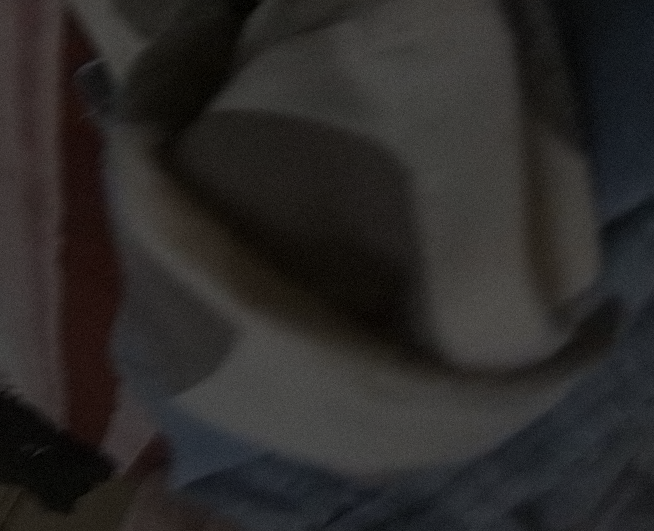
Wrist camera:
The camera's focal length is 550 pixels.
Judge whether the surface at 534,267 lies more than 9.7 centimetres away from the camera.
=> Nope
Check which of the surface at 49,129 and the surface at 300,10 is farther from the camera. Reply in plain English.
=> Of the surface at 49,129 and the surface at 300,10, the camera is farther from the surface at 49,129.
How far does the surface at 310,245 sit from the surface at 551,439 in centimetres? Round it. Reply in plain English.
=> Between the surface at 551,439 and the surface at 310,245, the distance is 17 centimetres.
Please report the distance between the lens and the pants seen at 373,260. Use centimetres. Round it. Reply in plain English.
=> The estimated depth of the pants seen at 373,260 from the camera is 7 centimetres.
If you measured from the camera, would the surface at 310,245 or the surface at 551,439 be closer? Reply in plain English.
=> The nearer to the camera, of the surface at 310,245 and the surface at 551,439, is the surface at 310,245.
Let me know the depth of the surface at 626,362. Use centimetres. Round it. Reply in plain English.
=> The z-distance from the camera to the surface at 626,362 is 19 centimetres.
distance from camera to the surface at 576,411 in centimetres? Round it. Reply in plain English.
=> In camera coordinates, the surface at 576,411 has a depth of 19 centimetres.
